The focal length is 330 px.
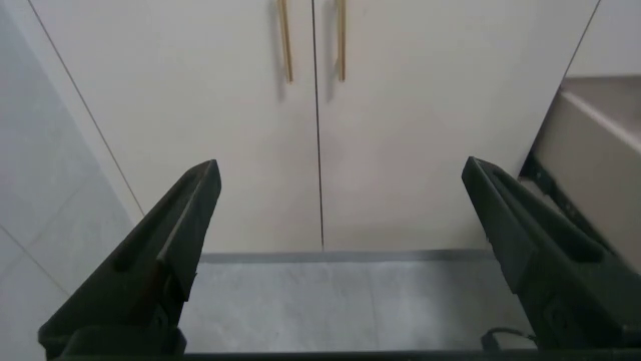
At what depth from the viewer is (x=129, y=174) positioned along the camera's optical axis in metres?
0.650

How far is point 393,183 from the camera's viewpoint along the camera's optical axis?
2.243 feet

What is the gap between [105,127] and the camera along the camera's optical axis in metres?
0.578

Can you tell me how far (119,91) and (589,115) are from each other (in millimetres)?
762

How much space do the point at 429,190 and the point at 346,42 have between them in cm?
36.3

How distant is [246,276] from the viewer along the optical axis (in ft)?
3.004

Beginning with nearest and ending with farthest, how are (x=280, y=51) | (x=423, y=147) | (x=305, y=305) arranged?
(x=280, y=51) < (x=423, y=147) < (x=305, y=305)

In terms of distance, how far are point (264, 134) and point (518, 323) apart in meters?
0.755

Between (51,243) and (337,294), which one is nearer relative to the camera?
(51,243)

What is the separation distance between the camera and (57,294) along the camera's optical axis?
1.738 feet

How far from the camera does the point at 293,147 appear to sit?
622mm

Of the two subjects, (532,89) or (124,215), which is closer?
(532,89)

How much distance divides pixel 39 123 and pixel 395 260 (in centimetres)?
85.1

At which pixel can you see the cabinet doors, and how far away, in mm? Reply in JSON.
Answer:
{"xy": [321, 119], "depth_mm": 582}

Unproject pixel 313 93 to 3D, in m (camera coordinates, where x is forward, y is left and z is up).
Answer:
(0.549, 0.010, 0.155)

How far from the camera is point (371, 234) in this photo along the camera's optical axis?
2.620 ft

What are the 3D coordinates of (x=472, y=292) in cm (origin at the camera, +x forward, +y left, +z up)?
(85.5, -40.5, -28.4)

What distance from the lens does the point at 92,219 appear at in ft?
2.018
